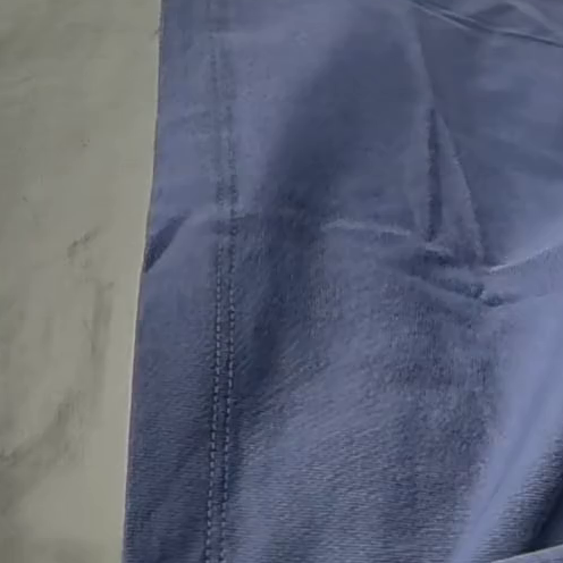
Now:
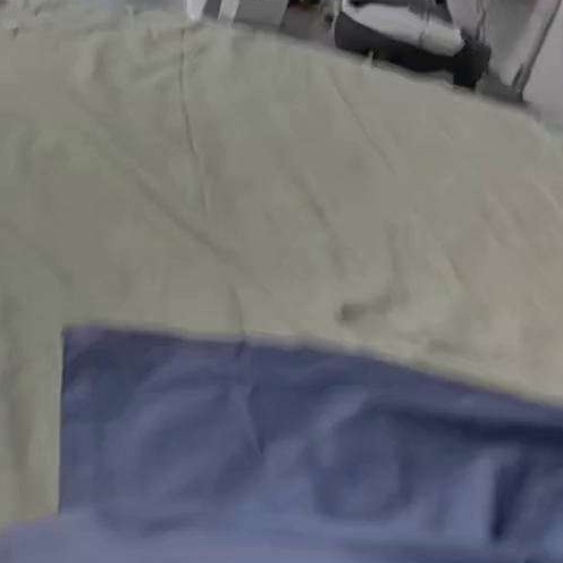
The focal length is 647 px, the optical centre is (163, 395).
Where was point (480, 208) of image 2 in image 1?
out of view
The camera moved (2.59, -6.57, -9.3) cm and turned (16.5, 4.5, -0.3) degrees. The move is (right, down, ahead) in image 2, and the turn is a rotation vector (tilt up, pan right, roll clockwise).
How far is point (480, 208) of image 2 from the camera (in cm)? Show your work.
Same point in image 1: out of view, so can't triangulate
Estimated depth: about 59.8 cm
